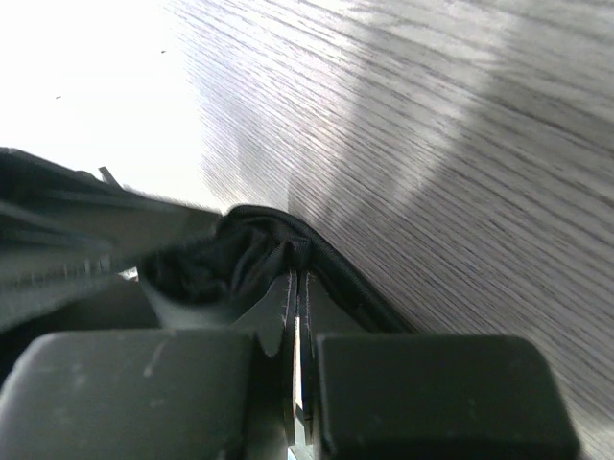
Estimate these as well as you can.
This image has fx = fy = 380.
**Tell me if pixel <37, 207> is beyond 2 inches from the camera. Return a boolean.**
true

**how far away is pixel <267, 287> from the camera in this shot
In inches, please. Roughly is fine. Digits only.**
5

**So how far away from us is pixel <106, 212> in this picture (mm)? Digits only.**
132

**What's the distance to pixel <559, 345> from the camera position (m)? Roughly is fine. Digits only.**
0.08

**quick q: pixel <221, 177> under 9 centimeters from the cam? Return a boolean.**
false

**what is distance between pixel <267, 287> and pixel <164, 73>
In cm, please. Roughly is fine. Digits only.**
12

